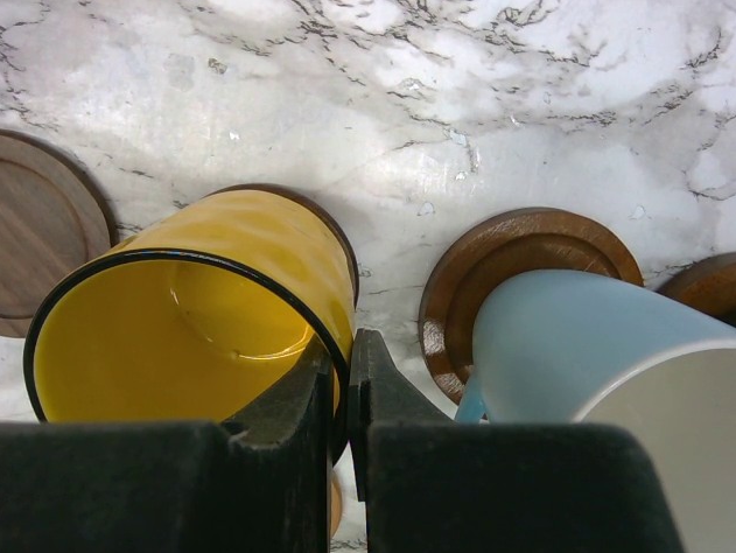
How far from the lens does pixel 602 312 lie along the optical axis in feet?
0.458

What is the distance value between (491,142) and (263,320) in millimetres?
126

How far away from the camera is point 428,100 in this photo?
0.645ft

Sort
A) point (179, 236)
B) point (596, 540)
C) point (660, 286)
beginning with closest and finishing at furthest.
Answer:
point (596, 540)
point (179, 236)
point (660, 286)

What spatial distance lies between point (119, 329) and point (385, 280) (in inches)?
4.49

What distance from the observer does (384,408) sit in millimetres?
82

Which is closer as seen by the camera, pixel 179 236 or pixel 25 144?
pixel 179 236

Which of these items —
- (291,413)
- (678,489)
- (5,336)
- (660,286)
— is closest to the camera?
(291,413)

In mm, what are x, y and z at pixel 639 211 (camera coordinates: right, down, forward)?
(130, -31, 218)

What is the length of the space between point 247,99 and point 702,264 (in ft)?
0.749

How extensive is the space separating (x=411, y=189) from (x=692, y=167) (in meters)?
0.134

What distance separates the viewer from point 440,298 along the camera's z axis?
21.3 centimetres

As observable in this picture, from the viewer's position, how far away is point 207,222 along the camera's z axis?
0.126 meters

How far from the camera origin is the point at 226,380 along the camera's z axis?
18.4 cm

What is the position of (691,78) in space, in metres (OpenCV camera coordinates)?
(0.144, -0.088, 0.202)

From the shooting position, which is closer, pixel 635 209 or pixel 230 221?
pixel 230 221

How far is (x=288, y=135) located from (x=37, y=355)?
0.124 metres

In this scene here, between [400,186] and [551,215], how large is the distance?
68 millimetres

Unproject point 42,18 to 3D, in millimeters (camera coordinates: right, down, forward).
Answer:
(-126, -100, 177)

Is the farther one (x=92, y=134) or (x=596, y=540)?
(x=92, y=134)

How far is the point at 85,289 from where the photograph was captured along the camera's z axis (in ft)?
0.400

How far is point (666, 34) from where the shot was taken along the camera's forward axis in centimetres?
19.6

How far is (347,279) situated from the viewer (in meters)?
0.165
